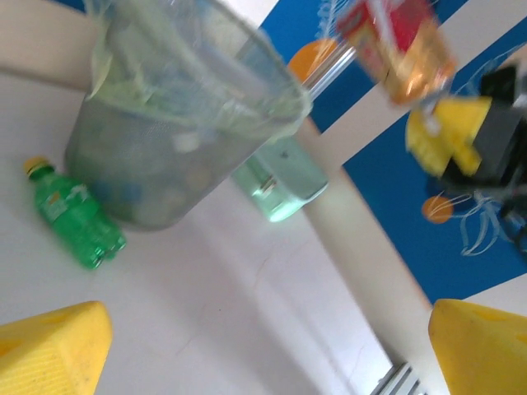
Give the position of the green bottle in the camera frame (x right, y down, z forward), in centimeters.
[-24.0, 0.6, 38.6]
